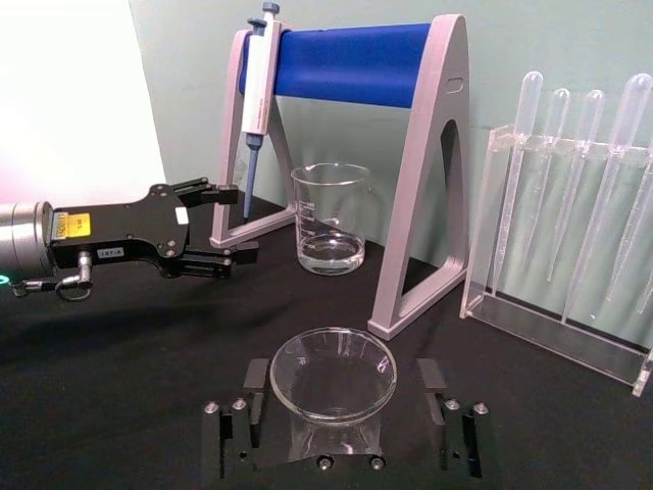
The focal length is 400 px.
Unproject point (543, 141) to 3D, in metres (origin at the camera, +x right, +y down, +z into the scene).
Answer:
(0.176, -0.084, 0.321)

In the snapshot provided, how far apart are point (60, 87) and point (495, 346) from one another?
37.51 inches

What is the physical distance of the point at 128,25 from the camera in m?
0.874

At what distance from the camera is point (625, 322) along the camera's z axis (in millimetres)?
370

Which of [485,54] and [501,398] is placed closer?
[501,398]

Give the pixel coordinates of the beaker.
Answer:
[331,219]

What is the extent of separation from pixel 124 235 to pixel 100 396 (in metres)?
0.134

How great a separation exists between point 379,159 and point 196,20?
45.7cm

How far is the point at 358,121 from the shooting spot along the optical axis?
1.716 ft

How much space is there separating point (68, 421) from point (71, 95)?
31.34 inches

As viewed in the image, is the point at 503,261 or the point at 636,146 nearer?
the point at 636,146

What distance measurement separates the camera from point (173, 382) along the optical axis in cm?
33.5

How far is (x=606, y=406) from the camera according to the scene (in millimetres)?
305

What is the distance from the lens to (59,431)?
29.3cm

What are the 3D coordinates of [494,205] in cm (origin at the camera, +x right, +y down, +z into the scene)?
(15.8, -3.7, 37.1)

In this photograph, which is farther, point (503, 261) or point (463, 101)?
point (503, 261)

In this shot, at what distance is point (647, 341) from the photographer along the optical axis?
1.190 ft

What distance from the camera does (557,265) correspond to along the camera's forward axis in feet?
1.308
